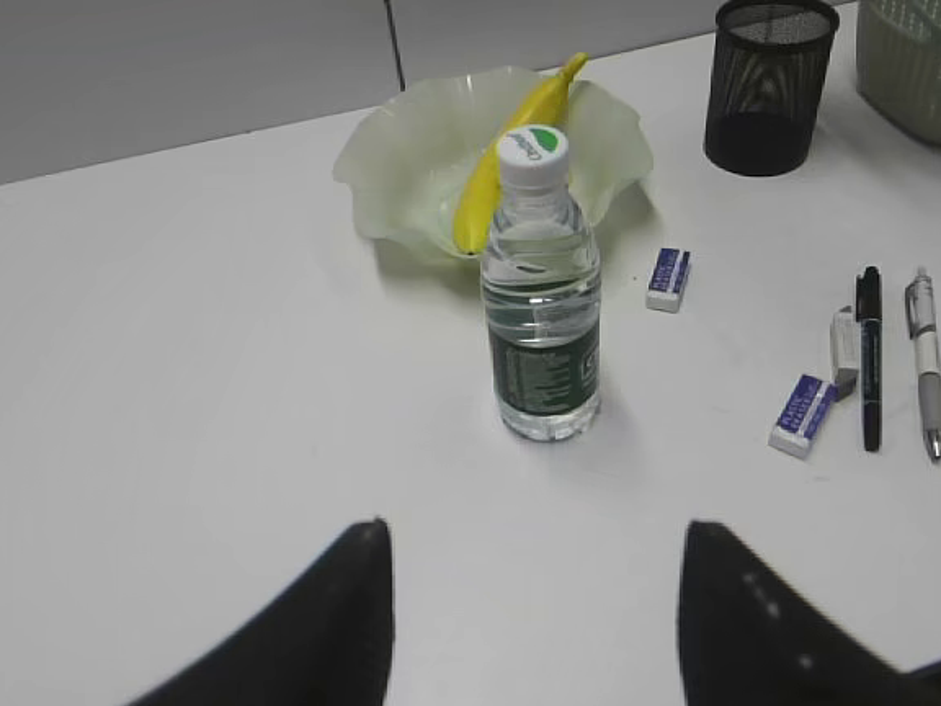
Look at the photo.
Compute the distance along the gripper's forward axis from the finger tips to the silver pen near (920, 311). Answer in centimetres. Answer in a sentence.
Ignoring sideways offset, the silver pen near (920, 311) is ahead of the fingertips along the gripper's axis by 36.5 cm.
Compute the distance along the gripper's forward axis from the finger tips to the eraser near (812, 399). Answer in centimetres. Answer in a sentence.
Ignoring sideways offset, the eraser near (812, 399) is ahead of the fingertips along the gripper's axis by 30.2 cm.
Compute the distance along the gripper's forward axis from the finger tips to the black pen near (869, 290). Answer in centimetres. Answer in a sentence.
Ignoring sideways offset, the black pen near (869, 290) is ahead of the fingertips along the gripper's axis by 37.4 cm.
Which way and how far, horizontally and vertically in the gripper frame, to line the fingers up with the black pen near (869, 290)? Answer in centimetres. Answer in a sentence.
To line the gripper up with the black pen near (869, 290) in its own frame, it should move 21.0 cm to the right and 6.3 cm down.
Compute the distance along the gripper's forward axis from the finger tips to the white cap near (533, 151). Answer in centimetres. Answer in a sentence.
Ignoring sideways offset, the white cap near (533, 151) is ahead of the fingertips along the gripper's axis by 24.0 cm.
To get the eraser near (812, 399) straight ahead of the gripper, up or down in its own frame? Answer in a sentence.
For pointing at the eraser near (812, 399), the required vertical shift in the gripper frame is down.
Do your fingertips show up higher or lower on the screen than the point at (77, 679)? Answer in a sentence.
In the 2D image, the fingertips appear higher than the point at (77, 679).
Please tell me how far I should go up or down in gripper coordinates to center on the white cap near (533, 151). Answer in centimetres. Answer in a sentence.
The up/down offset of the white cap near (533, 151) from the tool axis, in the tool frame, is 3.4 cm up.
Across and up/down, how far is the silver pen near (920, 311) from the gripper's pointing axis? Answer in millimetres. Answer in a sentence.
Aligning the claw with the silver pen near (920, 311) in the gripper's own frame takes 238 mm to the right and 74 mm down.
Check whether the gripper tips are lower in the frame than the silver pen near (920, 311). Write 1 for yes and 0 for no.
1.
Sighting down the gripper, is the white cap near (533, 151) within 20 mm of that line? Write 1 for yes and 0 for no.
0
